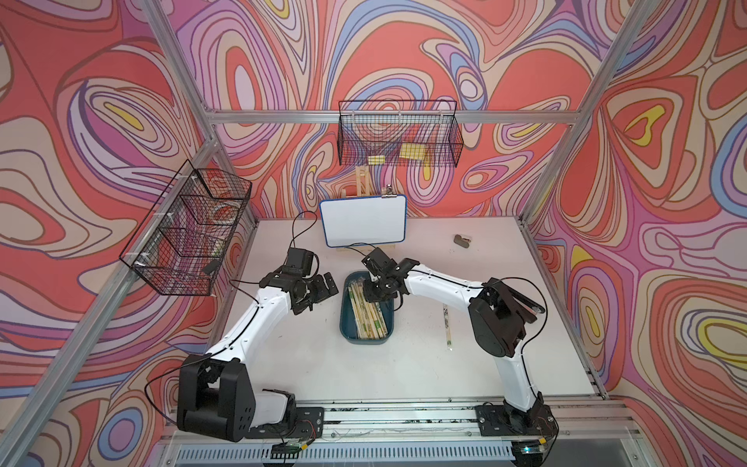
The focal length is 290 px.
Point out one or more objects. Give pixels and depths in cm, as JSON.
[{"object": "yellow sticky note", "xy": [410, 151], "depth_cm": 91.2}, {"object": "aluminium frame post", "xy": [554, 167], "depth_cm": 104.9}, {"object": "olive and white stapler", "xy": [458, 239], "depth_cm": 112.8}]
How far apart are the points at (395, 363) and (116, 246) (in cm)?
74.7
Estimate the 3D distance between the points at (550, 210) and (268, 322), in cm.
107.6
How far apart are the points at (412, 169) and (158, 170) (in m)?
0.792
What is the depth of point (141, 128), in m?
0.683
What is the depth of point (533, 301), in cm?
93.9
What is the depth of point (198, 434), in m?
0.425
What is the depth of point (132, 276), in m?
0.621
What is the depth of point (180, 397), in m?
0.416
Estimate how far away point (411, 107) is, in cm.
91.9
